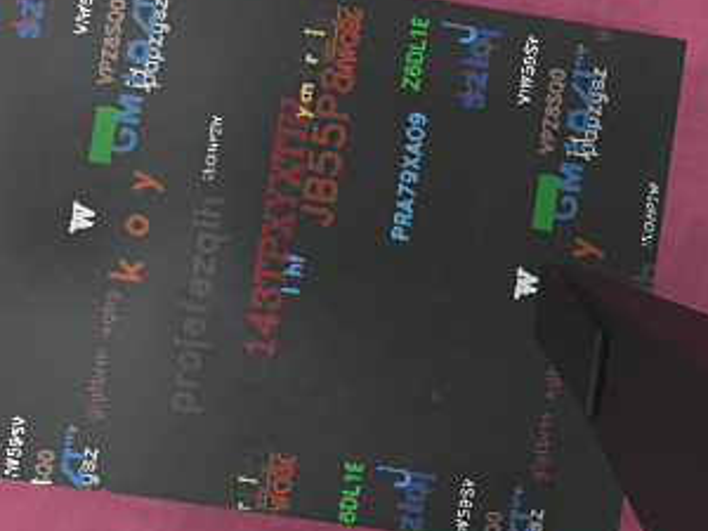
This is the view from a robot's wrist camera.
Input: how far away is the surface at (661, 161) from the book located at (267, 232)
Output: Taking depth into account, the book located at (267, 232) and the surface at (661, 161) are 11 cm apart.
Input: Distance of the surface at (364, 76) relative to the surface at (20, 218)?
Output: Taking depth into account, the surface at (20, 218) and the surface at (364, 76) are 10 cm apart.
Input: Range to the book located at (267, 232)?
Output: The photo places the book located at (267, 232) at a depth of 20 cm.
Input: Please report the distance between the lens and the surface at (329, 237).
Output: Relative to the camera, the surface at (329, 237) sits at a depth of 20 cm.
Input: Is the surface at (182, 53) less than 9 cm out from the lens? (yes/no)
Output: no
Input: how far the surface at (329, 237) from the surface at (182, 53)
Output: The surface at (329, 237) and the surface at (182, 53) sit about 6 cm from each other.
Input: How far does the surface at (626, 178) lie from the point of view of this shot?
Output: The surface at (626, 178) is at a depth of 21 cm.
